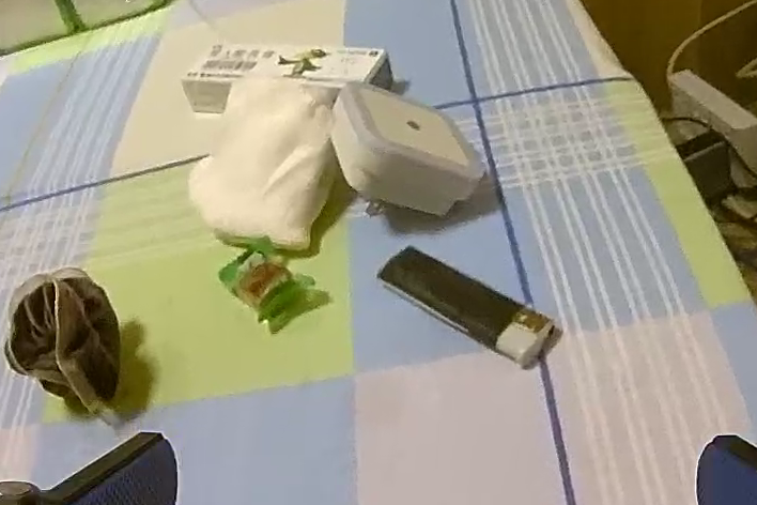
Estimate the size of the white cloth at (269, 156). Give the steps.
Real span ≈ 8.6 cm
Edges: (238, 241), (297, 82)
Span in the image = √((297 - 238)² + (241 - 82)²) = 170 px
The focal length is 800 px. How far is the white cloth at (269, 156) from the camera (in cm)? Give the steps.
Distance from the camera = focal length × real span / span in the image = 800 × 8.6 / 170 = 40.5 cm
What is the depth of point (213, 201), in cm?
39.2
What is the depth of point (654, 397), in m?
0.295
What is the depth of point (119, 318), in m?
0.373
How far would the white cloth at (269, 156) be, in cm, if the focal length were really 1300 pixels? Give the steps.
Distance from the camera = focal length × real span / span in the image = 1300 × 8.6 / 170 = 65.8 cm
